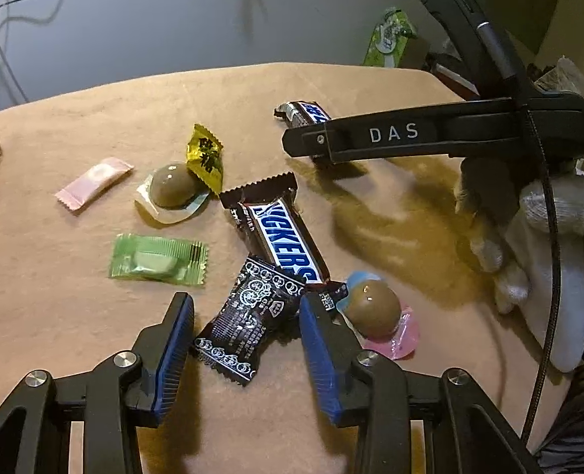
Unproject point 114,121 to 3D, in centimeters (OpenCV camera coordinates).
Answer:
(-13.1, -8.7, 19.3)

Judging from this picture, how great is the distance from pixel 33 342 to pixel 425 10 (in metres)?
1.239

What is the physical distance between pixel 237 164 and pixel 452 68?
3.392 feet

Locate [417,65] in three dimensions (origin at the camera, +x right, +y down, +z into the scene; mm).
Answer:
(431, -543, 842)

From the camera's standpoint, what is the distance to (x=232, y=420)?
0.338 ft

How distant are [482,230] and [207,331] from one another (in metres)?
0.146

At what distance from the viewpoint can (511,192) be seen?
0.410 feet

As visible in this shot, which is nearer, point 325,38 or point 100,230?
point 100,230

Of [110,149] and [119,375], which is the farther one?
[110,149]

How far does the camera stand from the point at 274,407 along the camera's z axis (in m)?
0.111

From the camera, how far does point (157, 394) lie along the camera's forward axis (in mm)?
65

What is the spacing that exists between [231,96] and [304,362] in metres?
0.220

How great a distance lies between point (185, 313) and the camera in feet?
0.336

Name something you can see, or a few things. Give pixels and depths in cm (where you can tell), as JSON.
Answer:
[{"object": "clear cup", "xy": [174, 188]}, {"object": "black printed candy packet", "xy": [247, 331], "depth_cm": 11.7}, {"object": "bar", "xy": [305, 112], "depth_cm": 21.4}]

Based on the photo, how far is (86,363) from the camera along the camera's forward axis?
0.099m

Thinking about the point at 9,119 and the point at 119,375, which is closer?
the point at 119,375

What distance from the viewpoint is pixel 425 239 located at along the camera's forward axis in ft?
0.630

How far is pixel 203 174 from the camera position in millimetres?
163
